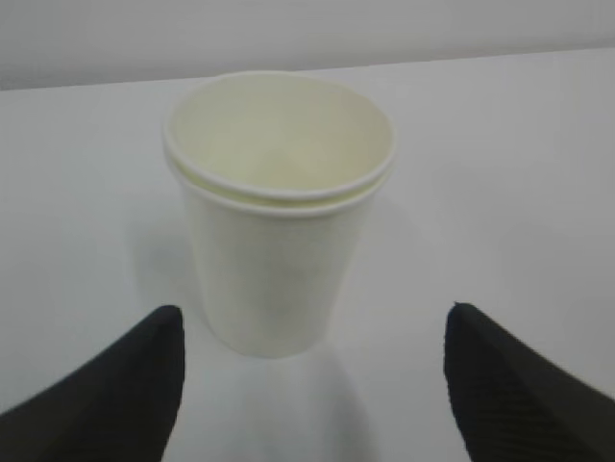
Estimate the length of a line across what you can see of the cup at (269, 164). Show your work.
True size ≈ 10.3 cm
Opposite edges: (207, 320), (305, 76)
Size in pixels = √((305 − 207)² + (320 − 76)²) = 263 px
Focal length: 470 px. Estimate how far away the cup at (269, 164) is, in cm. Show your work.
Distance = focal length × true size ÷ size in pixels = 470 × 10.3 ÷ 263 = 18.4 cm
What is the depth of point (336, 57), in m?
0.429
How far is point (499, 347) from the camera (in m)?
0.090
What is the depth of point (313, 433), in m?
0.166
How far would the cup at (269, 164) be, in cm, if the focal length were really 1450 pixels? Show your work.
Distance = focal length × true size ÷ size in pixels = 1450 × 10.3 ÷ 263 = 56.8 cm
